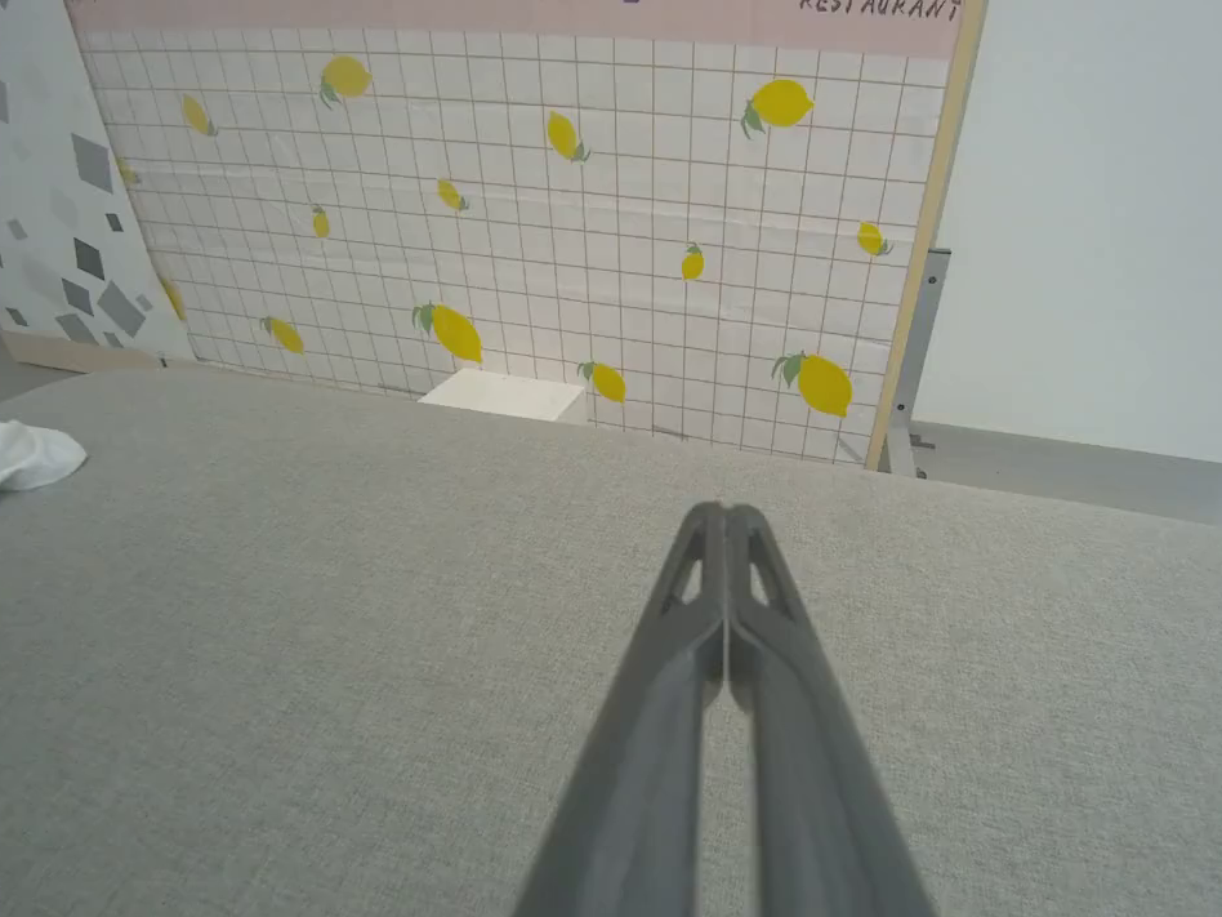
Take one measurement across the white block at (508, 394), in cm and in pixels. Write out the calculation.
Physical size ≈ 22.5 cm
Opposite edges: (440, 384), (586, 406)
Apparent size = √((586 − 440)² + (406 − 384)²) = 148 px
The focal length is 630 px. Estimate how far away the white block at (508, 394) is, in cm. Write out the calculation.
Depth = focal length × physical size ÷ apparent size = 630 × 22.5 ÷ 148 = 95.8 cm
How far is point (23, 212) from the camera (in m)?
1.023
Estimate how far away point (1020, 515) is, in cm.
39.9
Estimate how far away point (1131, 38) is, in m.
0.731
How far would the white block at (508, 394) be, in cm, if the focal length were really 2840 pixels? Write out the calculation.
Depth = focal length × physical size ÷ apparent size = 2840 × 22.5 ÷ 148 = 431.8 cm
